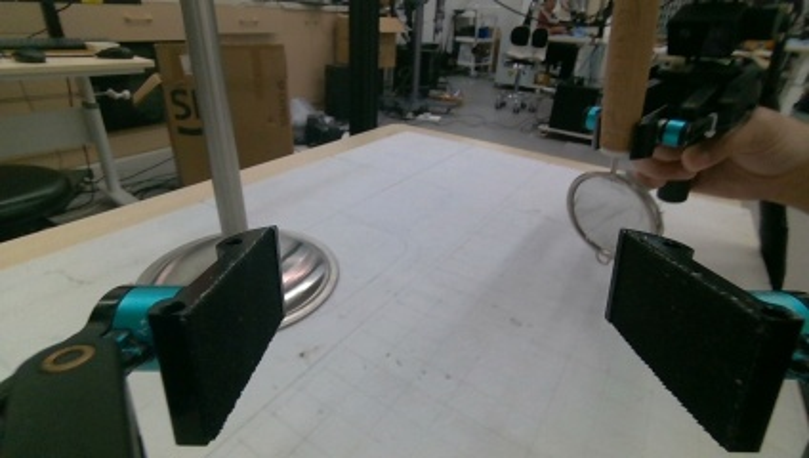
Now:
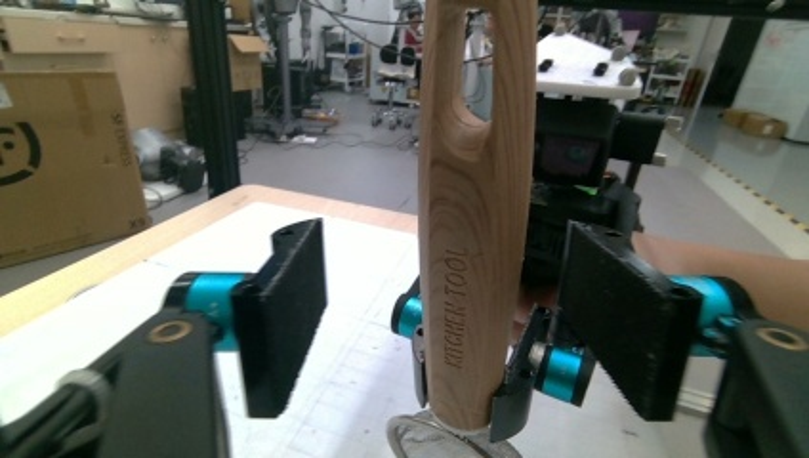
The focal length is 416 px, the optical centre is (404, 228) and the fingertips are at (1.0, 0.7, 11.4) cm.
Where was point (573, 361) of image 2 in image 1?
[679, 123]
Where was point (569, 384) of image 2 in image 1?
[676, 133]
